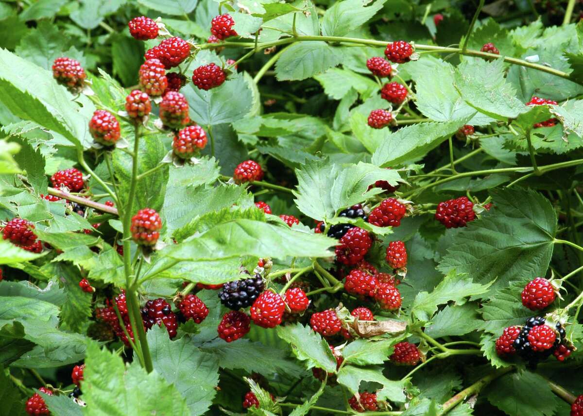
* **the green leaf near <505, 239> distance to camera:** 0.47 metres
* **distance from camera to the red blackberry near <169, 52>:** 0.46 metres
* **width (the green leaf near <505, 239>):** 0.04 metres
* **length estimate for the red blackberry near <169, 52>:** 0.02 metres
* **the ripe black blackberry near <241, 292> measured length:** 0.02 metres
